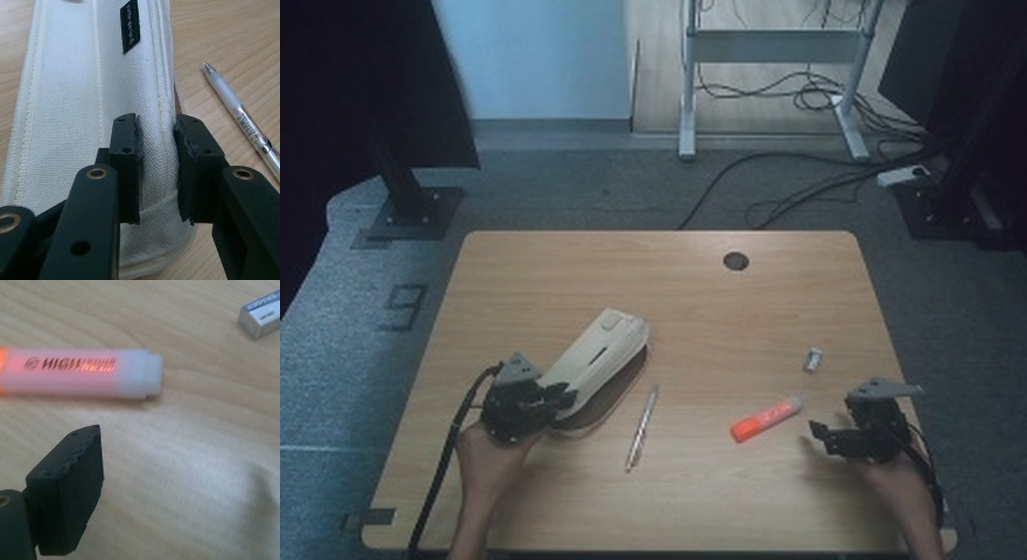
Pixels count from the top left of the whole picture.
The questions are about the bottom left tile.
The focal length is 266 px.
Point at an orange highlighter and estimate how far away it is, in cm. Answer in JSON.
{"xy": [44, 372], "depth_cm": 12.9}
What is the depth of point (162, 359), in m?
0.134
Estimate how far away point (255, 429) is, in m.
0.128
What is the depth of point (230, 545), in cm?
10.6
